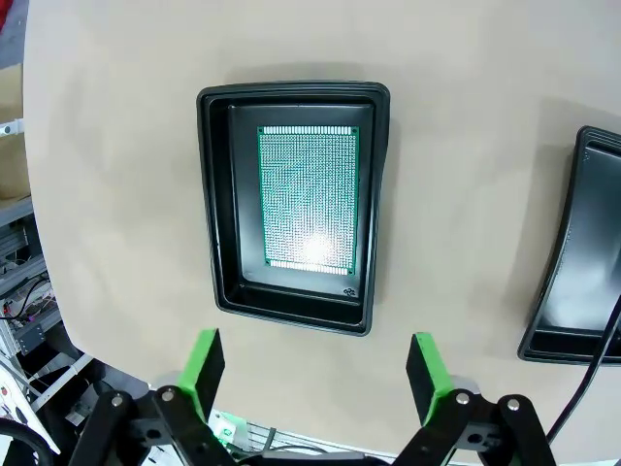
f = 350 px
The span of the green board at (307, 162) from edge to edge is 79 millimetres.
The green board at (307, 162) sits 261 millimetres from the camera.
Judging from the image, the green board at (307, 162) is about 119 millimetres long.
